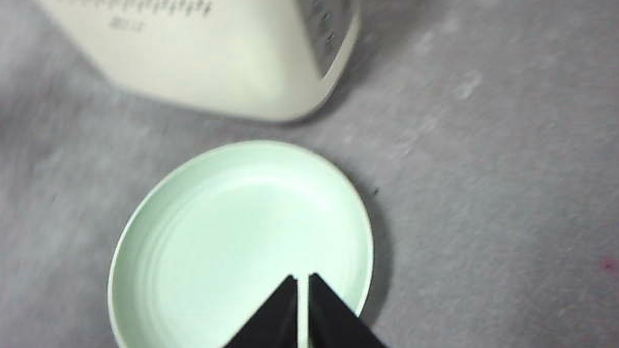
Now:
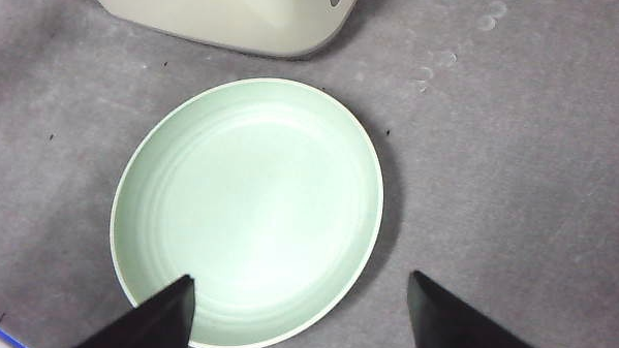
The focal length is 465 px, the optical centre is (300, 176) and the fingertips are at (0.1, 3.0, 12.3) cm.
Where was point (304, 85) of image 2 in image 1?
[296, 147]
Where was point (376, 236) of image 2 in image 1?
[367, 292]
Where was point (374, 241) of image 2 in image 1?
[365, 296]
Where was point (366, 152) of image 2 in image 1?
[356, 210]
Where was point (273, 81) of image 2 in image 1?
[267, 144]
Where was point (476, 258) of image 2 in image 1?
[465, 313]
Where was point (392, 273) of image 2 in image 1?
[384, 328]
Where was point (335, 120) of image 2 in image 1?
[326, 180]
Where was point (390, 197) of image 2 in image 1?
[379, 253]
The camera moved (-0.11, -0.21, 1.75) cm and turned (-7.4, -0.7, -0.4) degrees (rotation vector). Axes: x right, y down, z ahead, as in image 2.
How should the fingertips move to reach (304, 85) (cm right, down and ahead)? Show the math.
In image 1: (296, 147)
Lens distortion: small
With the camera's turn undone = (296, 147) rotated by (7.4, 0.7, 0.4) degrees = (302, 86)
Shift in x = 302 - 304 = -2 px, too small to triangulate
Depth by eye ≈ 34.8 cm
Right of the camera = (x - centre x) · depth / focal length = (304 - 300) · 34.8 / 465 = 0.3 cm
Down from the camera = (y - centre y) · depth / focal length = (85 - 176) · 34.8 / 465 = -6.8 cm
Offset = (right, down, depth) - fingertips = (0.3, -6.8, 34.8) - (0.1, 3.0, 12.3) = (0.2, -9.8, 22.5) cm
Would closing now pinch that exact spot? no
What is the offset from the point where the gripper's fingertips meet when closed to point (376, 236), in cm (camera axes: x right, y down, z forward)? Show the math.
In image 1: (367, 292)
Lens distortion: small
With the camera's turn undone = (367, 292) rotated by (7.4, 0.7, 0.4) degrees = (371, 230)
Shift in y = 230 - 236 = -6 px, too small to triangulate
Depth by eye ≈ 31.8 cm
Right of the camera = (x - centre x) · depth / focal length = (376 - 300) · 31.8 / 465 = 5.2 cm
Down from the camera = (y - centre y) · depth / focal length = (236 - 176) · 31.8 / 465 = 4.1 cm
Offset = (right, down, depth) - fingertips = (5.2, 4.1, 31.8) - (0.1, 3.0, 12.3) = (5.1, 1.1, 19.5) cm
Would closing now pinch that exact spot? no
